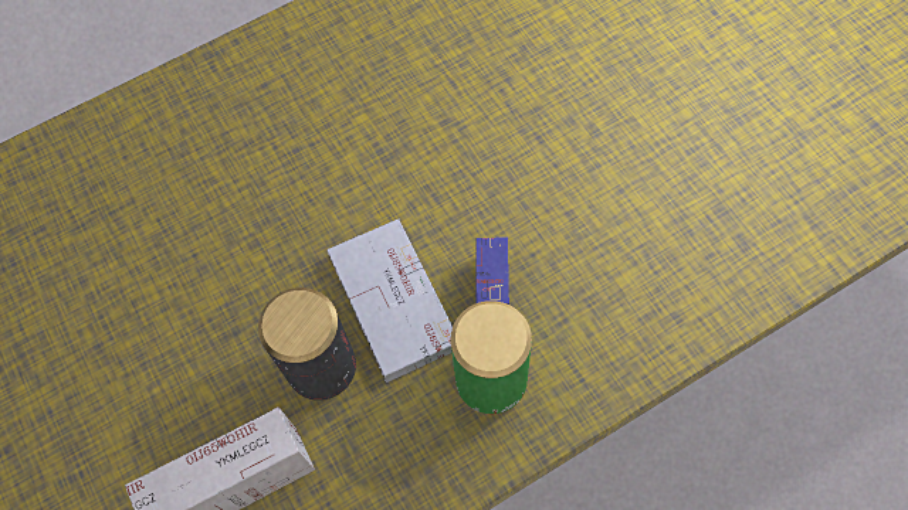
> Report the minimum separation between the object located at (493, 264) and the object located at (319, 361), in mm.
~120 millimetres
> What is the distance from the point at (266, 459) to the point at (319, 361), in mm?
~91 millimetres
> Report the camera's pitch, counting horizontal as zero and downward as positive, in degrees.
~66°
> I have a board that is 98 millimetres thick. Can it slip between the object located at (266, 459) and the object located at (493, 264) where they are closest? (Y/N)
Y
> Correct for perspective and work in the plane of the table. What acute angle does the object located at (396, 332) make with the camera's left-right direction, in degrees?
~65°
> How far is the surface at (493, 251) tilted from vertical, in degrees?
~90°
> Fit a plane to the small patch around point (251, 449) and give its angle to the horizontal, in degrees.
~0°
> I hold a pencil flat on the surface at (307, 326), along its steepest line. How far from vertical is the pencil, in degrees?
~90°
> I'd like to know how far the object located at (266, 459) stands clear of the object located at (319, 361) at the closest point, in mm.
~29 millimetres
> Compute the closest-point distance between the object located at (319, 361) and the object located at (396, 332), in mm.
~16 millimetres
